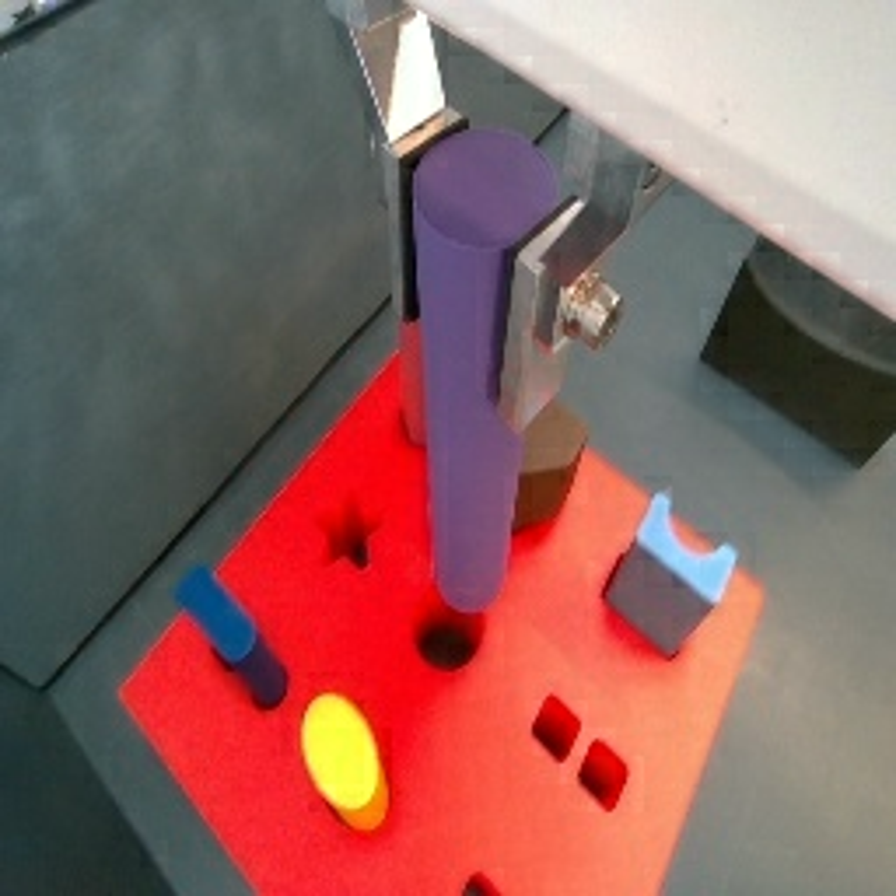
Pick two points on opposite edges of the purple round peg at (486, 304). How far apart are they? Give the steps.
True span ≈ 14.9 cm
Edge pixels: (486, 131), (486, 607)
Span in pixels = 607 - 131 = 476 px
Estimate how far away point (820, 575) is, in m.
0.339
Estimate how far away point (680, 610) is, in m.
0.241
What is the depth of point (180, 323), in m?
0.339
